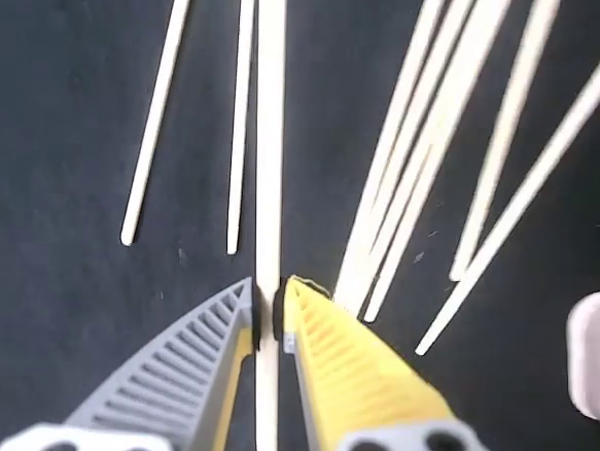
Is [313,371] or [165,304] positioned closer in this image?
[313,371]

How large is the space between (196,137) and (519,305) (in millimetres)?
191

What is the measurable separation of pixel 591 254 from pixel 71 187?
27.4cm

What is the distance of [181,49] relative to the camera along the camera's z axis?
231 millimetres

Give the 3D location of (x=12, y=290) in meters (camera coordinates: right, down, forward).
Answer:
(-0.162, 0.037, 0.261)

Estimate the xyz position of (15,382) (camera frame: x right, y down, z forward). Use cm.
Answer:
(-16.8, 9.3, 27.3)

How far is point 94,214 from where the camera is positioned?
250 millimetres

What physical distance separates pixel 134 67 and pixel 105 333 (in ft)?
0.479

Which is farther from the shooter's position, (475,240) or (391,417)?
(475,240)

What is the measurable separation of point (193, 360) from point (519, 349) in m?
0.217

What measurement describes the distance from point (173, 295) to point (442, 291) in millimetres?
146

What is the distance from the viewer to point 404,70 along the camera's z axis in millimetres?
226

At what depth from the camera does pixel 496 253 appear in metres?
0.246

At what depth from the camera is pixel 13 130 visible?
0.241 metres

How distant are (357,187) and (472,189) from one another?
5.8 cm

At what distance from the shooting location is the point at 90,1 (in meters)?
0.224

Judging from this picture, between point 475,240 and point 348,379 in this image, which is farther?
point 475,240

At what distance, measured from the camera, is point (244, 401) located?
26.4 cm

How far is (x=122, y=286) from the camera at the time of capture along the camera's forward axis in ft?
0.845

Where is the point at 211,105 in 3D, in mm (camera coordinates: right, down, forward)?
(-45, -61, 237)

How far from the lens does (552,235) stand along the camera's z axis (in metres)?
0.243
